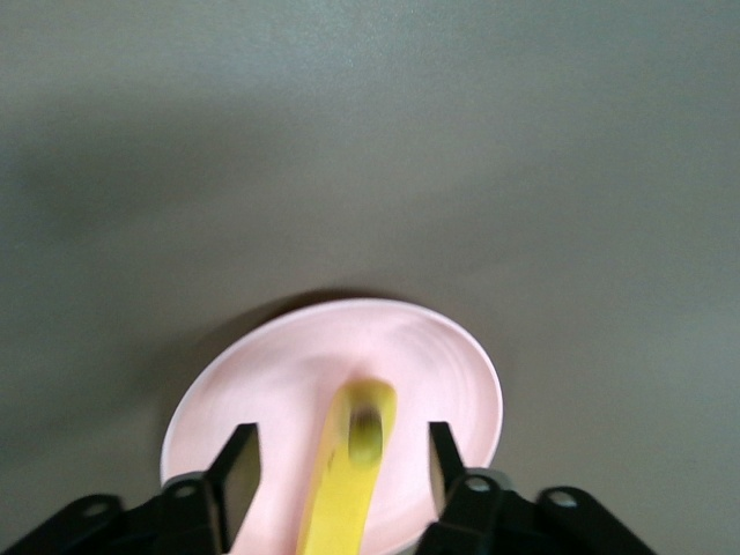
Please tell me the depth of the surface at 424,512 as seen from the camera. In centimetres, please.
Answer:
Roughly 30.4 cm
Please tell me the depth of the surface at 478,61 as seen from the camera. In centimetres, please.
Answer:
Roughly 21.5 cm
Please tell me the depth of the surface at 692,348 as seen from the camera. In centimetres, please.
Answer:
Roughly 33.7 cm
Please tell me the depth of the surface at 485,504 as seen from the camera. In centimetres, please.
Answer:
Roughly 10.5 cm
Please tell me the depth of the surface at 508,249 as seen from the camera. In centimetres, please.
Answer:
Roughly 26.0 cm
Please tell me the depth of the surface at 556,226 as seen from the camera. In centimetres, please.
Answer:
Roughly 26.3 cm
